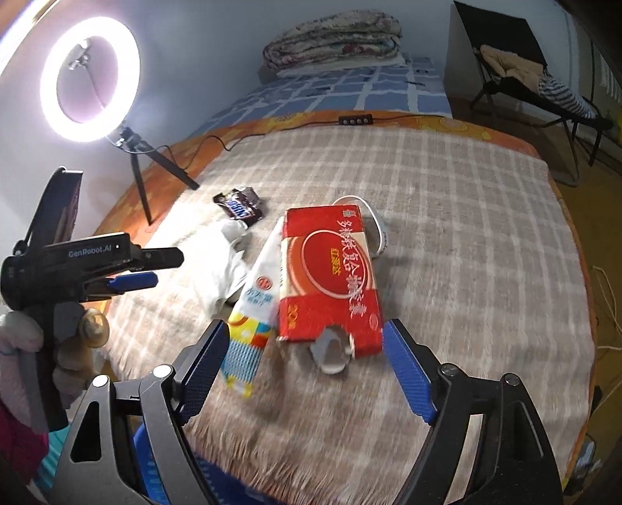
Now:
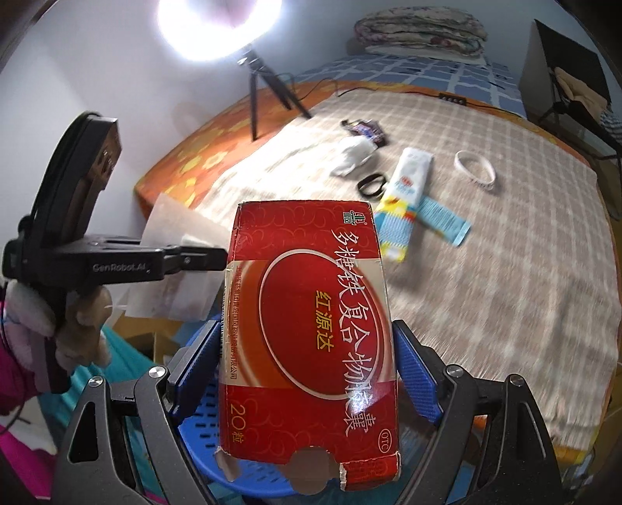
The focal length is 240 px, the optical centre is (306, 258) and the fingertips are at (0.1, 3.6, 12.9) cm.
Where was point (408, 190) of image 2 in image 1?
[264, 297]
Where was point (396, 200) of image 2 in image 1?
[243, 320]
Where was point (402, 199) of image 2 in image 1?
[251, 317]
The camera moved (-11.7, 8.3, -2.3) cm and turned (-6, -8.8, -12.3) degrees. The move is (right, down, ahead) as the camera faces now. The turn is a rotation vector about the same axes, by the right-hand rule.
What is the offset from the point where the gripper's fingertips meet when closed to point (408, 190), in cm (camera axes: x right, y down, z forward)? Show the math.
Match in image 1: (264, 297)
Lens distortion: too large to triangulate
Estimated depth: about 23.3 cm
Right of the camera: about 10.9 cm
Down from the camera: about -7.3 cm
Offset = (right, down, depth) - fingertips = (10.9, -7.3, 23.3) - (0.1, 3.6, 12.9) = (10.8, -10.9, 10.4) cm
Would closing now pinch that exact spot? no
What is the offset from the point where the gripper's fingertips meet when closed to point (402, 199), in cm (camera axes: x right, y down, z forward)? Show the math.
Match in image 1: (251, 317)
Lens distortion: too large to triangulate
Estimated depth: about 22.3 cm
Right of the camera: about 9.7 cm
Down from the camera: about -5.9 cm
Offset = (right, down, depth) - fingertips = (9.7, -5.9, 22.3) - (0.1, 3.6, 12.9) = (9.6, -9.5, 9.4) cm
Would closing now pinch that exact spot? no
